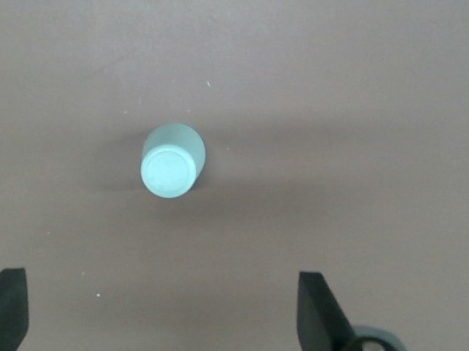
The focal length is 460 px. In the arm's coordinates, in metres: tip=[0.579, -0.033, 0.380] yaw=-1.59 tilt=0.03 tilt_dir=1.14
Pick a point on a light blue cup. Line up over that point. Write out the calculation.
Light blue cup: at (175, 148)
Going straight down, the gripper lands at: (194, 134)
Gap right in the picture: about -0.018 m
Gap up in the picture: about -0.004 m
Picture right, in the arm's axes = (cos(yaw), sin(yaw)) = (cos(-1.59), sin(-1.59)) = (-0.019, -1.000)
Picture up, in the arm's axes = (-sin(yaw), cos(yaw)) = (1.000, -0.019)
Move = gap right * picture right + gap up * picture up = -0.018 * (-0.019, -1.000) + (-0.004) * (1.000, -0.019) = (-0.004, 0.018) m
Goal = tip + move = (0.579, -0.033) + (-0.004, 0.018) = (0.575, -0.015) m
Length of the move = sqrt((-0.004)^2 + 0.018^2) = 0.018 m
Lined up already (within 0.02 m)? 0.018 < 0.02, so yes
